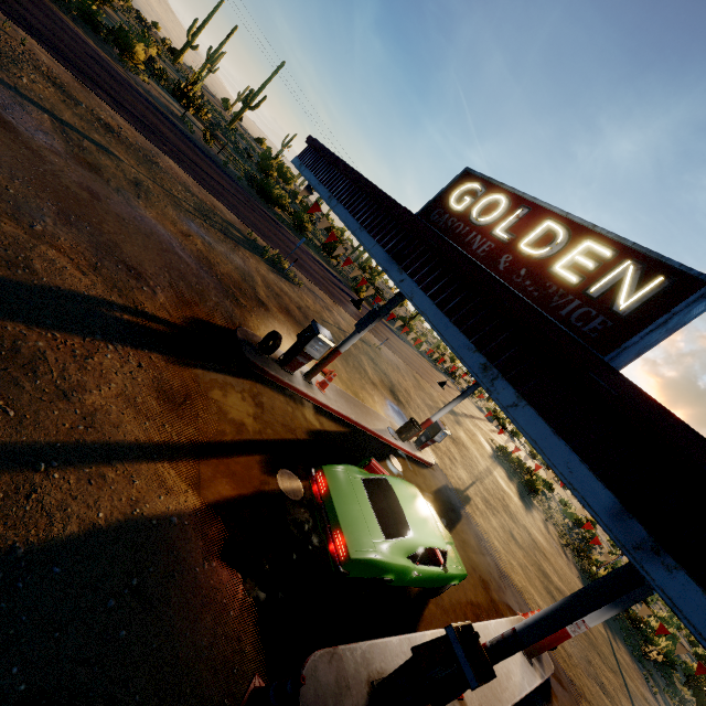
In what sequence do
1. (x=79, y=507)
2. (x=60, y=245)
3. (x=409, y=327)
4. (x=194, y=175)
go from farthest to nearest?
(x=409, y=327) → (x=194, y=175) → (x=60, y=245) → (x=79, y=507)

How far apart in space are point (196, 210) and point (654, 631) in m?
49.1

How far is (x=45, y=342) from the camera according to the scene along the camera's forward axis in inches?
187

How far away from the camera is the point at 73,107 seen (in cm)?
1080

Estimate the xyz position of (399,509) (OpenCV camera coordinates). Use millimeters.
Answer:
(880, 2931, 6629)

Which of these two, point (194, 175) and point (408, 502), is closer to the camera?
point (408, 502)

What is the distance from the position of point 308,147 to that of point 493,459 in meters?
30.4

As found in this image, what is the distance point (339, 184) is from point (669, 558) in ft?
22.4

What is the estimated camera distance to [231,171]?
25.4 metres

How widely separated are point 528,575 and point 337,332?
1458 centimetres

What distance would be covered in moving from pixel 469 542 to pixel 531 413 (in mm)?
12471

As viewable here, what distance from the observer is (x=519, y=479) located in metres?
36.2

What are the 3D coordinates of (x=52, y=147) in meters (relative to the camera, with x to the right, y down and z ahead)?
(-7.13, -4.88, 8.37)

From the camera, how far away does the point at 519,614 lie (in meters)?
12.0

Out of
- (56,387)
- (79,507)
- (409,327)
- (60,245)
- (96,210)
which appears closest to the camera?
(79,507)

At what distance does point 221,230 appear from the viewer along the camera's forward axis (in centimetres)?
1409

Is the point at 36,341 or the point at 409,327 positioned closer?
the point at 36,341

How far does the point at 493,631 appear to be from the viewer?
914cm

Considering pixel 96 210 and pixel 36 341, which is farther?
pixel 96 210

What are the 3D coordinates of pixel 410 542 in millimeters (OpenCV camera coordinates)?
(1027, 3354, 6258)

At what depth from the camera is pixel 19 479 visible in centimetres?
353

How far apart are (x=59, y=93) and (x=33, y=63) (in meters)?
1.07

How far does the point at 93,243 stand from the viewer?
7.16 meters
